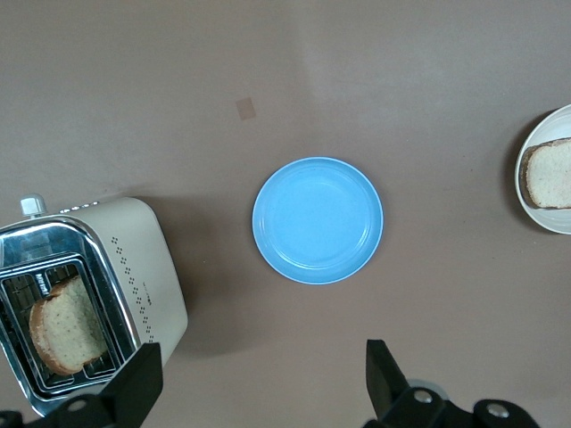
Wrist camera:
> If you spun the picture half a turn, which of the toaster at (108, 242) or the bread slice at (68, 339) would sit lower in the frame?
The toaster.
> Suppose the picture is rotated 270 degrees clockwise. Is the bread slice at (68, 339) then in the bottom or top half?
Bottom.
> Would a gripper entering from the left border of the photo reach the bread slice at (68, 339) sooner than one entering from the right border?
Yes.
